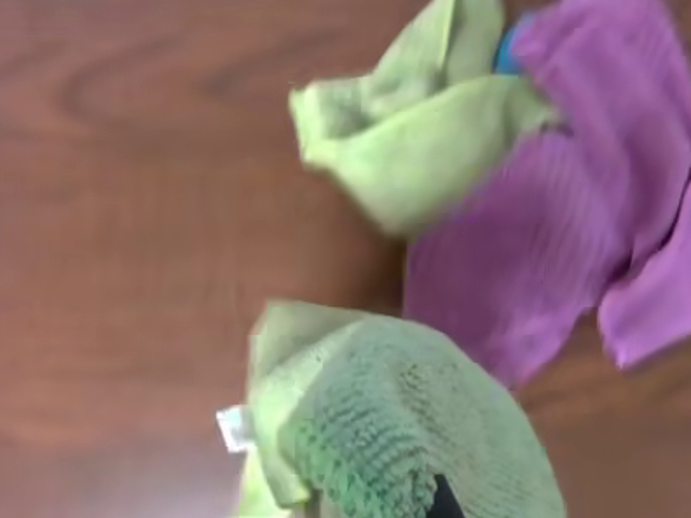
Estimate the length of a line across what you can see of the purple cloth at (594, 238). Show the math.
Actual size ≈ 22.8 cm
Endpoints: (523, 381), (685, 60)
Apparent size = √((685 − 523)² + (381 − 60)²) = 360 px
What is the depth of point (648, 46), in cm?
35.0
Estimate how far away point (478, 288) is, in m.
0.323
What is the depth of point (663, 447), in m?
0.369
